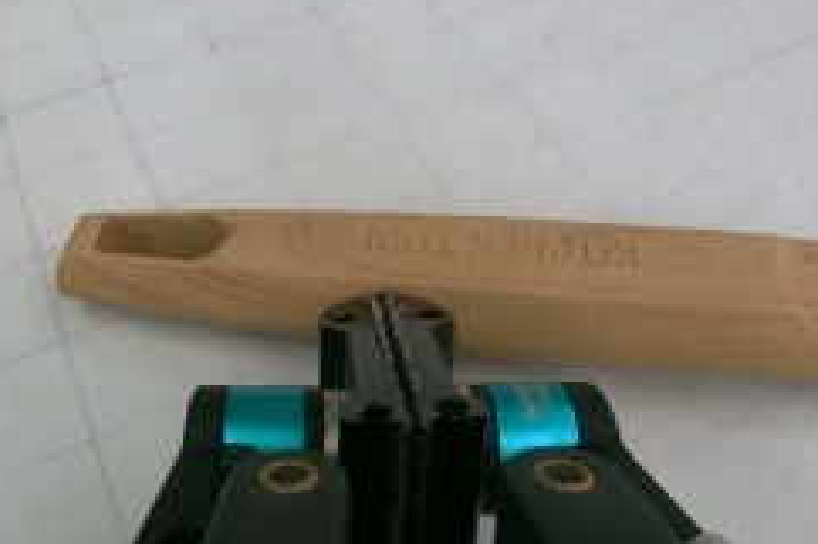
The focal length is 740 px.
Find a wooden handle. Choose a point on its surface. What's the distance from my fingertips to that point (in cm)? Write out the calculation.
Where the fingertips would meet: at (362, 373), depth ≈ 11.2 cm
Wooden handle: at (532, 288), depth ≈ 9.4 cm
Forward = object depth - fingertip depth = 9.4 - 11.2 = -1.8 cm
Right of the fingertips ≈ 2.1 cm
Down from the fingertips ≈ -1.2 cm
Total distance = √(forward² + right² + down²) = √((-1.8)² + 2.1² + (-1.2)²) = 3.0 cm
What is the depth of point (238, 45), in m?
0.158
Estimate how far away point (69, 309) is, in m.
0.126
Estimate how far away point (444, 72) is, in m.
0.149
